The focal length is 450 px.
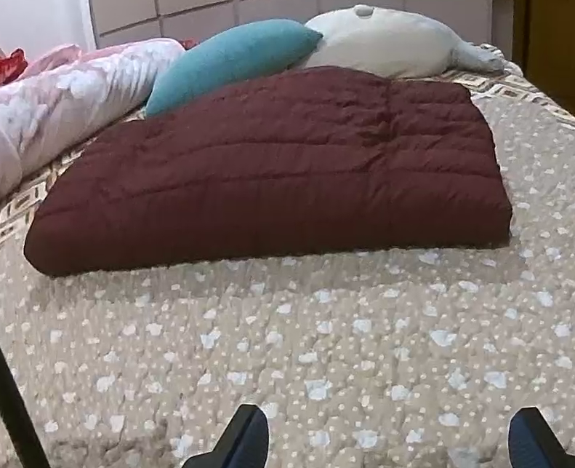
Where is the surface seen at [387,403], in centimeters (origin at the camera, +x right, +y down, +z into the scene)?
(5.7, 10.1, 24.7)

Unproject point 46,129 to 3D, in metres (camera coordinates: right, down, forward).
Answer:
(-0.540, -0.241, 0.869)

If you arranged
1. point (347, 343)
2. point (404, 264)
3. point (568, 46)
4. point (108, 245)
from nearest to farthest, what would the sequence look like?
1. point (347, 343)
2. point (404, 264)
3. point (108, 245)
4. point (568, 46)

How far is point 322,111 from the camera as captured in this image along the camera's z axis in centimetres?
46.1

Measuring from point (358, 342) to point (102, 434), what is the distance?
0.625 ft

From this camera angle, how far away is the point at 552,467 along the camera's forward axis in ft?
0.233

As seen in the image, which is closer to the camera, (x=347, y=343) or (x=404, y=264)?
(x=347, y=343)

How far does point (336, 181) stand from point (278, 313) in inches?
4.58

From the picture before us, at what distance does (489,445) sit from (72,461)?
0.869 feet

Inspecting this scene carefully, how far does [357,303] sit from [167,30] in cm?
227.9

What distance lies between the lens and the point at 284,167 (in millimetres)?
382

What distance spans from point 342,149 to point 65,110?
79.6cm

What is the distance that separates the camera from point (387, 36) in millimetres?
927

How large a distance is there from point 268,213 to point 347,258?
77 mm

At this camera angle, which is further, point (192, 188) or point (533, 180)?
point (533, 180)

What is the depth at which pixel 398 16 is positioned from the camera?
0.946 metres

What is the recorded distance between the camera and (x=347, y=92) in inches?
20.43

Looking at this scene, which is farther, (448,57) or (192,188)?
(448,57)

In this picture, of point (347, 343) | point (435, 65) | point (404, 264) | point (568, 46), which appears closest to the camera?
point (347, 343)

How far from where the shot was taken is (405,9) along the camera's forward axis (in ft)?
6.396

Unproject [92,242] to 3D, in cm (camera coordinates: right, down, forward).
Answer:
(-19.7, 0.2, 42.0)

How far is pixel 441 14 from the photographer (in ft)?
6.327

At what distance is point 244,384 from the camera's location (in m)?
0.283
